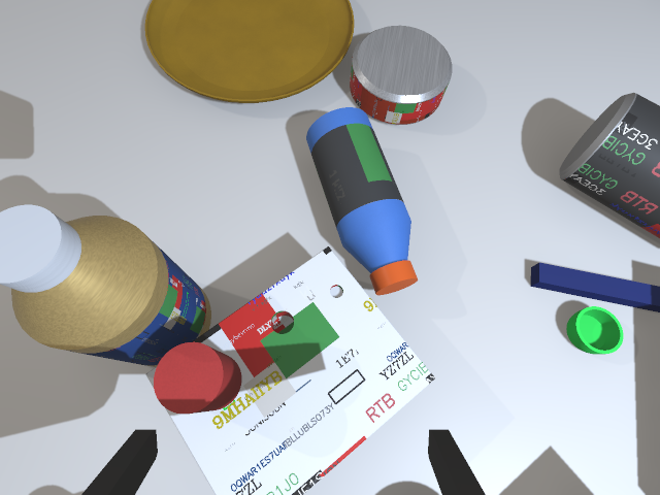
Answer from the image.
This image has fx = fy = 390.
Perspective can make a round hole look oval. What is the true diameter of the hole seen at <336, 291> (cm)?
about 0.8 centimeters
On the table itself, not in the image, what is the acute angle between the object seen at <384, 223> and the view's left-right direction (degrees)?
about 73°
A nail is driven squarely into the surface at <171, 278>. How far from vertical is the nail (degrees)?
about 90°
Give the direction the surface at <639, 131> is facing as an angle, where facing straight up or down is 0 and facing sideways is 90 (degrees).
about 22°
